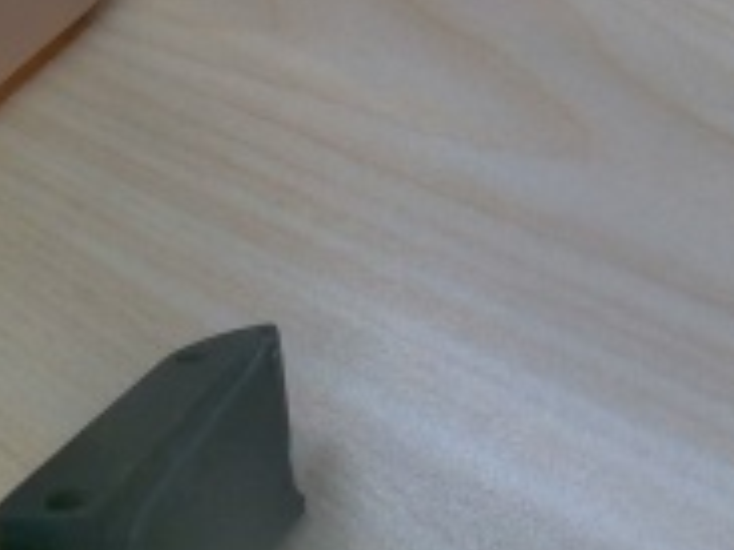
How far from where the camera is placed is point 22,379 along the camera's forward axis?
0.167 m

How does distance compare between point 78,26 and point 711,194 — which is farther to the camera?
point 78,26

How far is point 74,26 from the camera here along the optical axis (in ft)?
0.702

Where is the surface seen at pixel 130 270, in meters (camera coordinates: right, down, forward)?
(-0.042, 0.000, 0.173)

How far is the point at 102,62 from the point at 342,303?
86mm

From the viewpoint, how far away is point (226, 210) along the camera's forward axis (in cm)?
17.5

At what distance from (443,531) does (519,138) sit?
7.6cm

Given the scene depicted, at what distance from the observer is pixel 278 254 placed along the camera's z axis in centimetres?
16.6

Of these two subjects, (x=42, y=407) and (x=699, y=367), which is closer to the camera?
(x=699, y=367)

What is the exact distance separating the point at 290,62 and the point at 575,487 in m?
0.109

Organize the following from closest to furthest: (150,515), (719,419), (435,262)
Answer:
(150,515)
(719,419)
(435,262)

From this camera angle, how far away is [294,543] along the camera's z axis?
13.7cm

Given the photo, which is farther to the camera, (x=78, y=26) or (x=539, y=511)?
(x=78, y=26)

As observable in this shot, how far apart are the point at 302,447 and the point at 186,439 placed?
0.215ft

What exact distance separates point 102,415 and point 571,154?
0.343 ft

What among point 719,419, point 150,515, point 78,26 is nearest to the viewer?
point 150,515

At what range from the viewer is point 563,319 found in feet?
0.473

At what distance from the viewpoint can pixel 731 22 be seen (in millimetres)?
168

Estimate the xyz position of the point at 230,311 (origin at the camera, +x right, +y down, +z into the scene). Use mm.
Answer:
(-23, 7, 163)

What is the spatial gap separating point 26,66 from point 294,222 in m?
0.080

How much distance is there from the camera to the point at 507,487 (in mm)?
132

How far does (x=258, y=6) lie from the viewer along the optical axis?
203mm

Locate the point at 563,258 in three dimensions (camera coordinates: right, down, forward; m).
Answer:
(0.034, -0.003, 0.150)
